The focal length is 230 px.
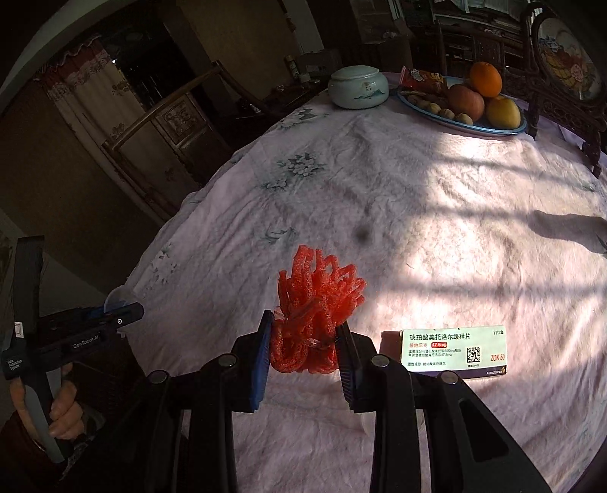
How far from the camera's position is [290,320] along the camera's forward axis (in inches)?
4.47

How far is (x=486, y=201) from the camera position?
0.222 m

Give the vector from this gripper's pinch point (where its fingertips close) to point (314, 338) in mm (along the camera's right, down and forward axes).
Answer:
(4, 4, -18)

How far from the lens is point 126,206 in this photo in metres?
1.222

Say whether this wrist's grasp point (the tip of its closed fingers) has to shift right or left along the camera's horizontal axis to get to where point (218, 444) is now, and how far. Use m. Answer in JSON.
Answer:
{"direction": "left", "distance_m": 0.022}

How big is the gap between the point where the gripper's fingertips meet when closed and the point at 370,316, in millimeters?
98

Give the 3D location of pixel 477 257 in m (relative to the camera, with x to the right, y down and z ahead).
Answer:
(0.180, -0.001, 0.195)

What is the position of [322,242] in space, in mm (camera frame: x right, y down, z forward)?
(20, -18, 265)

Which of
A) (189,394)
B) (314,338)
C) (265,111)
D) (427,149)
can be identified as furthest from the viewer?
(265,111)

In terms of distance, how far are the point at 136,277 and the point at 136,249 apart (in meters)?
1.411

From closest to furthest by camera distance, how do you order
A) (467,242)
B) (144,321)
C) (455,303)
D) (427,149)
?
1. (455,303)
2. (467,242)
3. (144,321)
4. (427,149)

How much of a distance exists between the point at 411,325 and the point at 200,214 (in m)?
0.334

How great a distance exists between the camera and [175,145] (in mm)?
677

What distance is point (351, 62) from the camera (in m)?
1.590

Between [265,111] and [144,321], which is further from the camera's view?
[265,111]

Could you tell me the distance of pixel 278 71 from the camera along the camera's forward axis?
167.0 centimetres

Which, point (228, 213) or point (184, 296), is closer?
point (184, 296)

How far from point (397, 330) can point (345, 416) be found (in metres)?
0.088

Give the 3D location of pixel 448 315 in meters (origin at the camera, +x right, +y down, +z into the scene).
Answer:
(0.132, 0.052, 0.181)

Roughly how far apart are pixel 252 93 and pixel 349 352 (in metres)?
2.182

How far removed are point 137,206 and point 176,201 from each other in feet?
1.088

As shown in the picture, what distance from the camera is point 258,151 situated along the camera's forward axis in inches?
15.50

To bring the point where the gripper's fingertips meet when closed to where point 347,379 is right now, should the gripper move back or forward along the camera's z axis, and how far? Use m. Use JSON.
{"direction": "back", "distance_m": 0.054}

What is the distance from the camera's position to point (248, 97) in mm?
726

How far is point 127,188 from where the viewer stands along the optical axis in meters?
1.165

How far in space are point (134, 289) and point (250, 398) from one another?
0.360 meters

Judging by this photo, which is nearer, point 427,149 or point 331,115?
point 427,149
